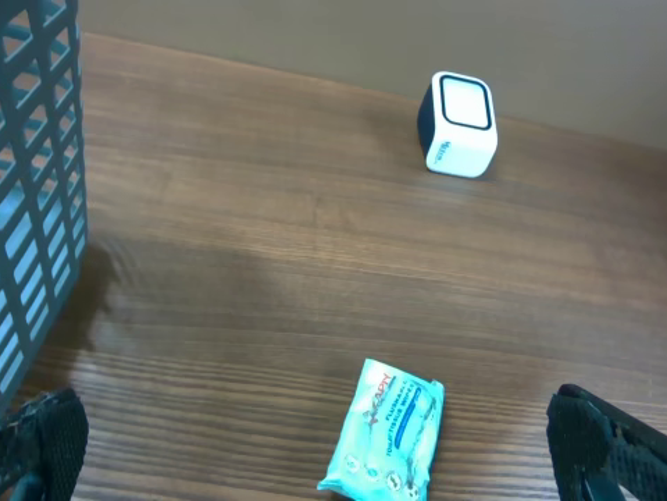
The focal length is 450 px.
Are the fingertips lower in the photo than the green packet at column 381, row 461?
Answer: No.
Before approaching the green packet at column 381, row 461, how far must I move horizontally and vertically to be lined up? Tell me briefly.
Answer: Translate 4.3 centimeters right and 19.5 centimeters down.
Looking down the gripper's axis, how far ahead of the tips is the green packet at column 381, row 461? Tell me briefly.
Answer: The green packet at column 381, row 461 is 14.5 centimeters ahead.
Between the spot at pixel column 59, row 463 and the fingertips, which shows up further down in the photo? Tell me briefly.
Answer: In the photo, the spot at pixel column 59, row 463 appears further down.
